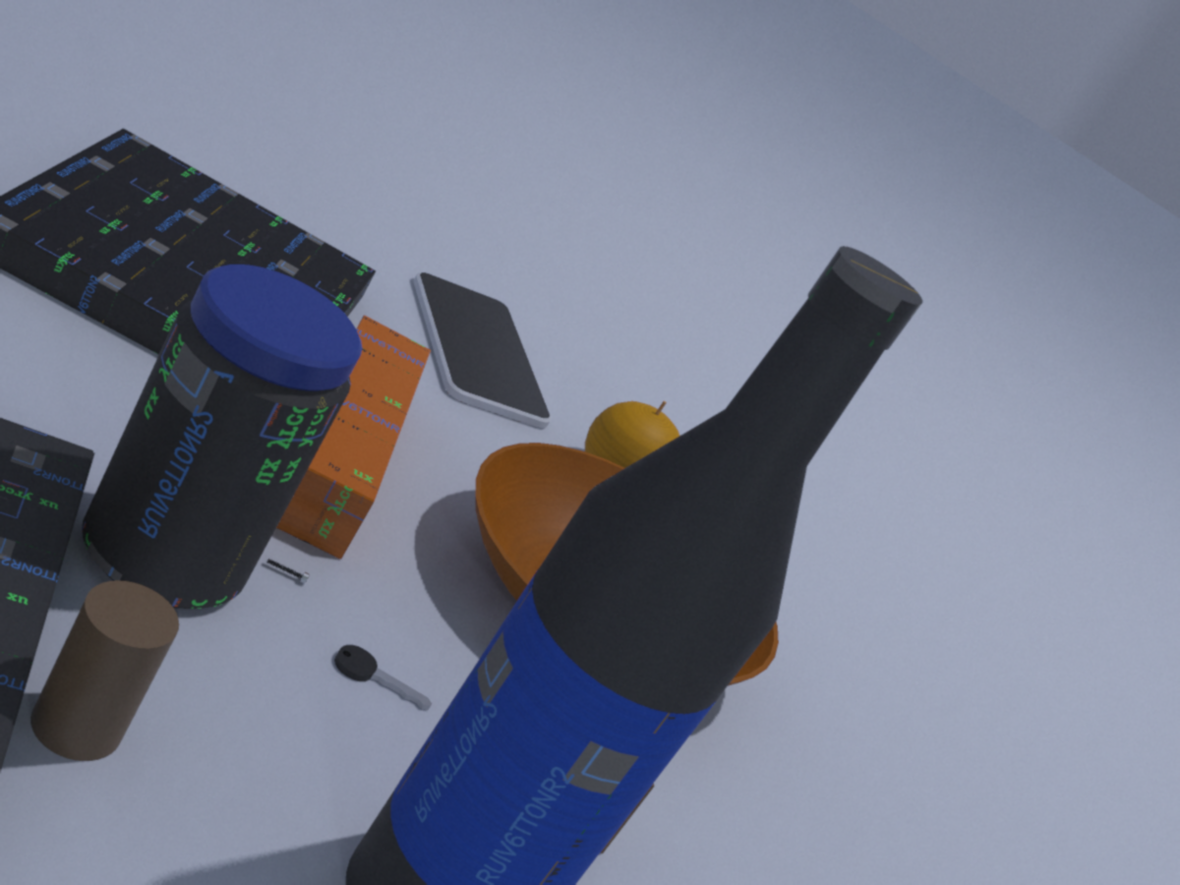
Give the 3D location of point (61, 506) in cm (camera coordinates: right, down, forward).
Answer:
(-22.3, 2.7, 59.1)

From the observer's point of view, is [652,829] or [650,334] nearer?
[652,829]

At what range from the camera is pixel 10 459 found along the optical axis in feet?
1.962

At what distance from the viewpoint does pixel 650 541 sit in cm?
43.7

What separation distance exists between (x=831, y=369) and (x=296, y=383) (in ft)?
0.754

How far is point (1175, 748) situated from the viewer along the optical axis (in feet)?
3.439

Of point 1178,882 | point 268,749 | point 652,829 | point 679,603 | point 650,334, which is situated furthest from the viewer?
point 650,334

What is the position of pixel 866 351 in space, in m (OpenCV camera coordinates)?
(0.083, -0.027, 0.419)

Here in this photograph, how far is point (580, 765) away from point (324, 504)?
0.865 ft

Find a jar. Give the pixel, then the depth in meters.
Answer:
(221, 436), 0.555 meters

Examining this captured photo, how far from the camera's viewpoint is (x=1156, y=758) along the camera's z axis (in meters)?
1.016

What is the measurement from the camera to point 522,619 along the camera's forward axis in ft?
1.545

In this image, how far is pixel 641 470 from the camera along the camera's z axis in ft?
1.487

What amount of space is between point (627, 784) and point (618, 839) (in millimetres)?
173

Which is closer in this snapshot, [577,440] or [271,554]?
[271,554]

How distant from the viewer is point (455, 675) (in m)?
0.670

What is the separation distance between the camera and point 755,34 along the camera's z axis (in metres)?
2.980

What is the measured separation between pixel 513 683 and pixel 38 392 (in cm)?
33.8

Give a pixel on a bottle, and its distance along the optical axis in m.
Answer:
[633,619], 0.439 m
